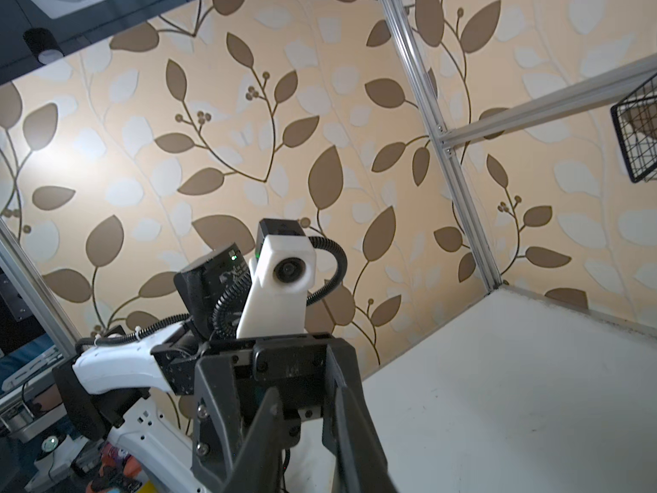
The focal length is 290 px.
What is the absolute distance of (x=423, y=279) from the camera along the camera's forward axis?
862 mm

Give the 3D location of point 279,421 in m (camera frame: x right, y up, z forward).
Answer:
(-0.014, -0.048, 0.084)

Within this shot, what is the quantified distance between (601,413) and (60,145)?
3.615ft

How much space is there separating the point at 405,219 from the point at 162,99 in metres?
0.672

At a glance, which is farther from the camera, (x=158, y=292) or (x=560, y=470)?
(x=158, y=292)

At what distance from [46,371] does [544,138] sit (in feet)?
3.963

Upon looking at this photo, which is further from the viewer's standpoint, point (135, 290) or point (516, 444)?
point (135, 290)

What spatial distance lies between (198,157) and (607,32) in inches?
29.53

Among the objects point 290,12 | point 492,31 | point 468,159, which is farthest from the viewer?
point 468,159

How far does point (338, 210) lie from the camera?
0.772 m

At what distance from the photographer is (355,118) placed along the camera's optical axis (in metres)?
0.756

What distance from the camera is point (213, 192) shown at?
0.682m

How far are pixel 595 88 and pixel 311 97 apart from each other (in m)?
0.532

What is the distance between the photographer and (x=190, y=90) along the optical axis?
0.643 metres

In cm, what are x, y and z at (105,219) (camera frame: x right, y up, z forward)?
(-51.1, 5.8, 62.7)

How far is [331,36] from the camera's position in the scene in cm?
71.8

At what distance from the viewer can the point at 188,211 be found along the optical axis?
2.204 feet

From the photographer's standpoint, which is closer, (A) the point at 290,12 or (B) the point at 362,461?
(B) the point at 362,461

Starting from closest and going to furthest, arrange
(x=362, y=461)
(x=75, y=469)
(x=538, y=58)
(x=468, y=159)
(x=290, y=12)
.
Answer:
(x=362, y=461) → (x=538, y=58) → (x=290, y=12) → (x=468, y=159) → (x=75, y=469)

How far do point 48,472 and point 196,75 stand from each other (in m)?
1.352

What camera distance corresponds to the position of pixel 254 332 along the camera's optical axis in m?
0.216

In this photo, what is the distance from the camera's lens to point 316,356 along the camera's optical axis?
0.681 feet

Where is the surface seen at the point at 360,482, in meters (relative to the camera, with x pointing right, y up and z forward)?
(0.007, -0.046, 0.062)
